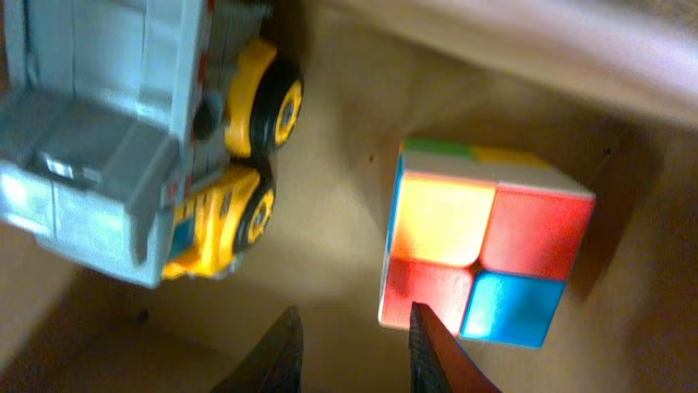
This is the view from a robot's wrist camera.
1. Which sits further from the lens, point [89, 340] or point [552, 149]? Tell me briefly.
Comparing point [89, 340] and point [552, 149], the more distant object is point [89, 340].
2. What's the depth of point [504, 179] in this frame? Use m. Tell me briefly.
Point [504, 179] appears at a camera distance of 0.098 meters.
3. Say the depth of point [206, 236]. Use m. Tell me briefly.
The estimated depth of point [206, 236] from the camera is 0.115 meters.
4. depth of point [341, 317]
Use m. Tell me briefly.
Looking through the camera, point [341, 317] is about 0.174 meters away.
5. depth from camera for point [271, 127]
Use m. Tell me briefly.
The distance between the lens and point [271, 127] is 0.113 meters.
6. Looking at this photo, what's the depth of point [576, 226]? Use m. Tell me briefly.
The range from the camera to point [576, 226] is 0.096 meters.
